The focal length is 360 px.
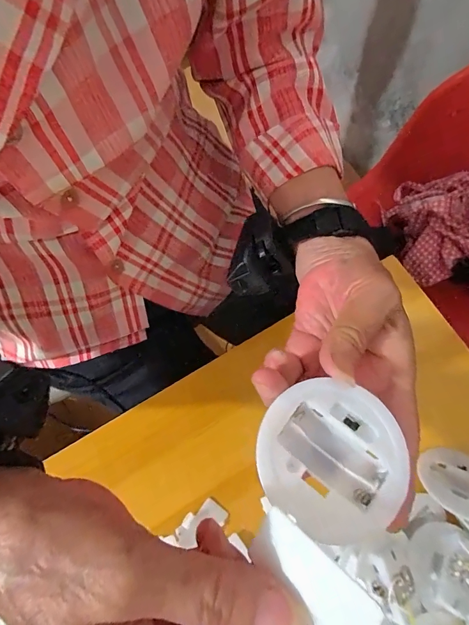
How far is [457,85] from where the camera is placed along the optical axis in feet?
1.736

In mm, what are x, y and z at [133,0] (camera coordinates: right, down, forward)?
(-46, -142, 163)

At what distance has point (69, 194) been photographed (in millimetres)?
231

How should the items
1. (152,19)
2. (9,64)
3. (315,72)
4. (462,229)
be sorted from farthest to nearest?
(462,229) → (315,72) → (152,19) → (9,64)

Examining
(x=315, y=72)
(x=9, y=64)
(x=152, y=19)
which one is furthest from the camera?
(x=315, y=72)

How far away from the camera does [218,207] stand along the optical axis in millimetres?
377

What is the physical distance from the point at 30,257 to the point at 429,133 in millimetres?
625

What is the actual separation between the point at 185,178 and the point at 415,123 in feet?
1.591

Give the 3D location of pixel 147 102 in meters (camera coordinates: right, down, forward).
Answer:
(-0.047, -0.113, 0.192)

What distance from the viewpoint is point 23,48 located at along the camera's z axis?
0.441ft

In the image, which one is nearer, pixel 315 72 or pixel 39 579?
pixel 39 579

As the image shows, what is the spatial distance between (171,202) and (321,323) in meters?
0.188

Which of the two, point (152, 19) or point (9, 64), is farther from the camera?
point (152, 19)

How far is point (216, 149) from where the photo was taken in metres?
0.375

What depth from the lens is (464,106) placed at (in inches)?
21.01

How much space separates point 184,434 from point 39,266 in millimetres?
199

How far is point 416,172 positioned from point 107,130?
612mm

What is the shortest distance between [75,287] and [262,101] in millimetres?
215

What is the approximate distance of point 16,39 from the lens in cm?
13.1

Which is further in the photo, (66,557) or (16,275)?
(16,275)

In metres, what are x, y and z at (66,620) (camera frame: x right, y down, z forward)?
(-0.052, 0.095, 0.111)

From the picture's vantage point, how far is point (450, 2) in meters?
0.605

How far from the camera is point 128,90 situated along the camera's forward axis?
185 millimetres
